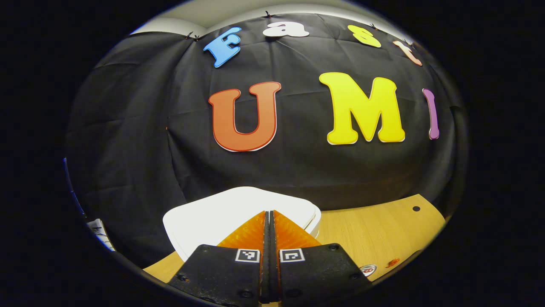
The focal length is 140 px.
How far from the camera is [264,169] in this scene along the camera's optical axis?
59.5cm

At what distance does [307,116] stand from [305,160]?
0.770 feet

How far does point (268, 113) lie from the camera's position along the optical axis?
0.61 meters

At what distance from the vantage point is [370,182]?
0.56m

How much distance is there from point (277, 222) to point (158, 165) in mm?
699

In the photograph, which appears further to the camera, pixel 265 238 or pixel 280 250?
pixel 265 238

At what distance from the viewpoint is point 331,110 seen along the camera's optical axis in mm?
594

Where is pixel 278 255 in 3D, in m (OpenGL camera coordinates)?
(0.004, -0.068, -0.062)

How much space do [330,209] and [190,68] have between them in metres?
1.31

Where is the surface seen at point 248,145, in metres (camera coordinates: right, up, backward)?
(-0.101, 0.057, -0.603)

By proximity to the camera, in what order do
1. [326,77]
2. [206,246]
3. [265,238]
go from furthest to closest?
[326,77], [265,238], [206,246]

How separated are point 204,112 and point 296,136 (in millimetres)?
489

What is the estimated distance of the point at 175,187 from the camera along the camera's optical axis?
0.58 m

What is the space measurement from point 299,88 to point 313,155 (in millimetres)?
391

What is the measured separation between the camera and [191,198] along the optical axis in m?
0.59

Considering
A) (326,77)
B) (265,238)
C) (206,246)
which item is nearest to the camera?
(206,246)

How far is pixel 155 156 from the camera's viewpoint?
499mm

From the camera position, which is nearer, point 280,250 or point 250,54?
point 280,250

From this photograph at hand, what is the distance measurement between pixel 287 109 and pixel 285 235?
2.006 ft

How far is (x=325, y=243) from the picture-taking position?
15.54 inches

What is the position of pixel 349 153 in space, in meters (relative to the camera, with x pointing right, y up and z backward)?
(0.373, 0.017, -0.577)

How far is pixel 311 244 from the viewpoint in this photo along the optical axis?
0.07 metres

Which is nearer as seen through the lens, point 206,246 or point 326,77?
point 206,246
